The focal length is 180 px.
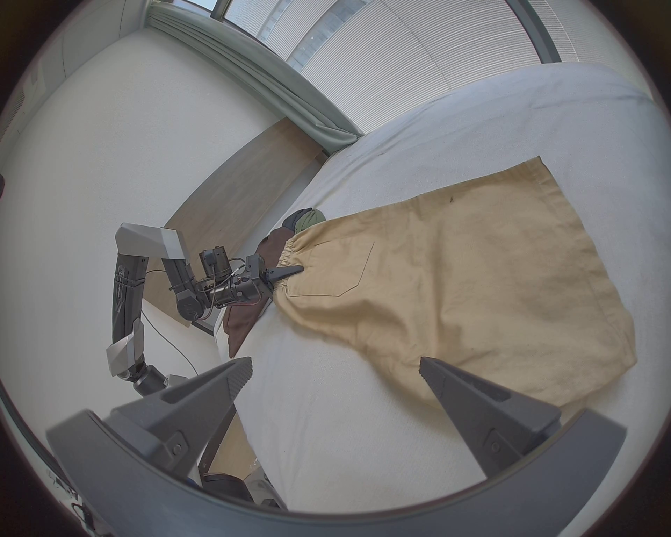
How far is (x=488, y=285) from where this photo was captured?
140 millimetres

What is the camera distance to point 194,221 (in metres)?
0.781

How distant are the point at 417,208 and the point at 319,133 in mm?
1198

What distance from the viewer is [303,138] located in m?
1.167

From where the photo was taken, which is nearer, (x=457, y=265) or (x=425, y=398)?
(x=425, y=398)

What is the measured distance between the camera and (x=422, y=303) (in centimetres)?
18.2

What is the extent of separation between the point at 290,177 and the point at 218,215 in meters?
0.529

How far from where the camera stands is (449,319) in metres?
0.152

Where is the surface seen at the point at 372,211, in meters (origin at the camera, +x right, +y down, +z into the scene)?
(0.067, -0.101, 0.305)

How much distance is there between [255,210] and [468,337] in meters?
1.097

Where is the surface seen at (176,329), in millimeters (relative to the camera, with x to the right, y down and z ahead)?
(-786, 298, 699)

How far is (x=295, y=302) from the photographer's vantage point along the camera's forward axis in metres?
0.292

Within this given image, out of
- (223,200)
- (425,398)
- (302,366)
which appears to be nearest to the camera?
(425,398)

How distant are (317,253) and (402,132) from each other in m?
0.621

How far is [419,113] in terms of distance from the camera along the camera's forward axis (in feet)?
2.000

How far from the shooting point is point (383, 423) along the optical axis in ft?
0.437

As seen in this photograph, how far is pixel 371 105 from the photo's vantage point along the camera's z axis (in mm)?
914

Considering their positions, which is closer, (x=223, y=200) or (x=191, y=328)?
(x=191, y=328)

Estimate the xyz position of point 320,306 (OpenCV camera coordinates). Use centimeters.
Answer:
(-1.9, 5.1, 25.0)

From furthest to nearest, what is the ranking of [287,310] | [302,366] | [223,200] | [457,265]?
1. [223,200]
2. [287,310]
3. [302,366]
4. [457,265]

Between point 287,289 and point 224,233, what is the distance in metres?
0.772

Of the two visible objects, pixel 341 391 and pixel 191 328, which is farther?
pixel 191 328

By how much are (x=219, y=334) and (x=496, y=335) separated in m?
0.859
